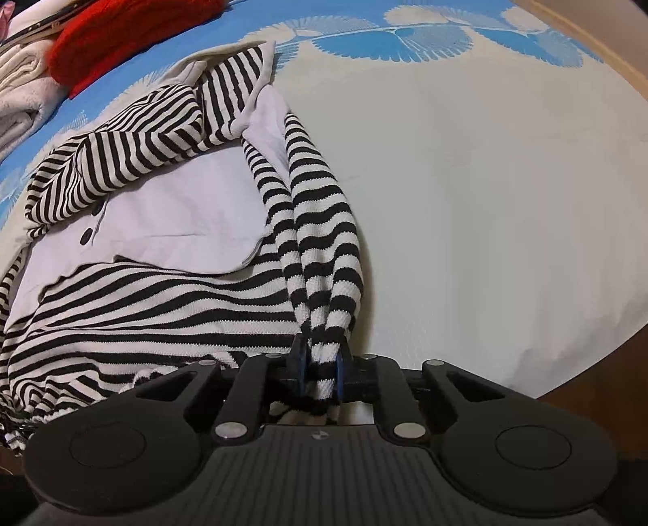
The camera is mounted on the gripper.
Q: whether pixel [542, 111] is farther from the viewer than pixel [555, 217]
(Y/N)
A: Y
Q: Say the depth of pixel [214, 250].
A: Around 21 centimetres.
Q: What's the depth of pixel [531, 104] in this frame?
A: About 25 centimetres.
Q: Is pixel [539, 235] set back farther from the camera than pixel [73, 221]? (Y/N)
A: N
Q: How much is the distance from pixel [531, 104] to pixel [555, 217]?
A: Around 17 centimetres.
